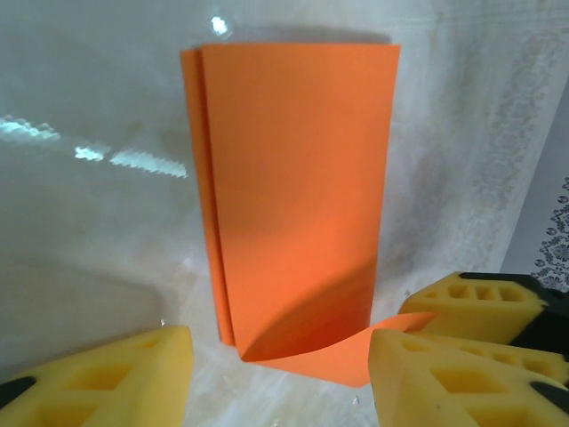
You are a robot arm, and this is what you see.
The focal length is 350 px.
the surface at <22, 359> distance from viewpoint:
7.1 cm
depth of the surface at <460, 358>:
7.3 cm
the surface at <78, 361> or the surface at <260, 98> in front:
The surface at <78, 361>
